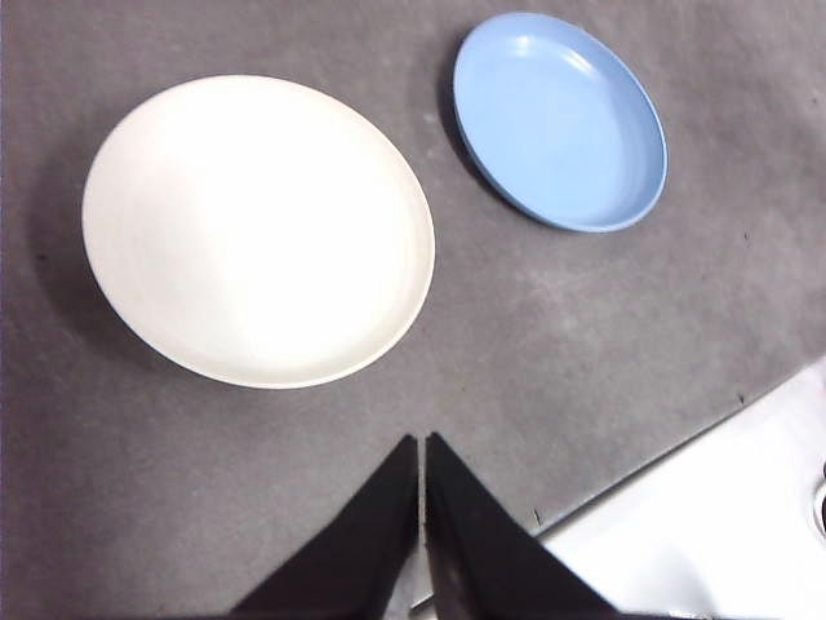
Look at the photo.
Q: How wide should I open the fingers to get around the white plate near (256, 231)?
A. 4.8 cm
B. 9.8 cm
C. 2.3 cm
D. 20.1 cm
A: D
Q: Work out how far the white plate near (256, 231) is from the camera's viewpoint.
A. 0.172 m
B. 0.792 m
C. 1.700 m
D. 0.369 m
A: D
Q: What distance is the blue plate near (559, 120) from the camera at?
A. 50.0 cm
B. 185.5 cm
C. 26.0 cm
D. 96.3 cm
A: A
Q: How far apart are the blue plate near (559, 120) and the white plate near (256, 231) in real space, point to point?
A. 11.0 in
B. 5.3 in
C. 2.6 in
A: A
